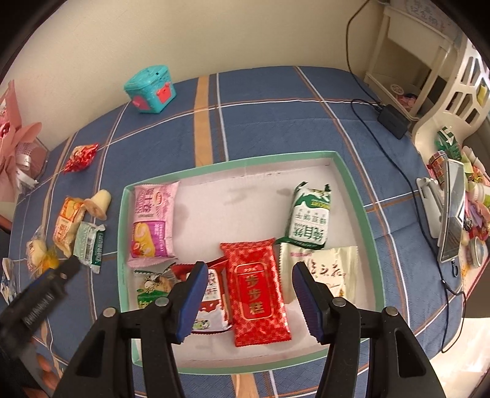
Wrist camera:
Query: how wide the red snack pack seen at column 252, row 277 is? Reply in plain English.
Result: Best guess: 5.2 cm.
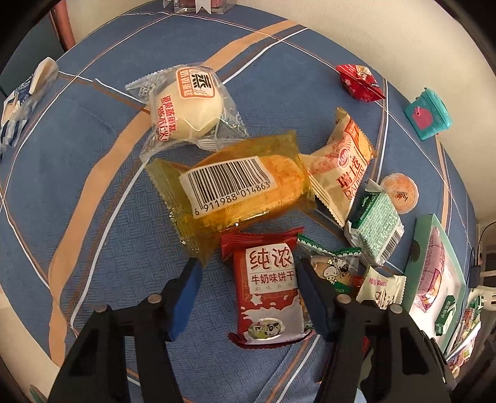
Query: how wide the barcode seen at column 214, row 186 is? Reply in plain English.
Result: Best guess: 2.4 cm.
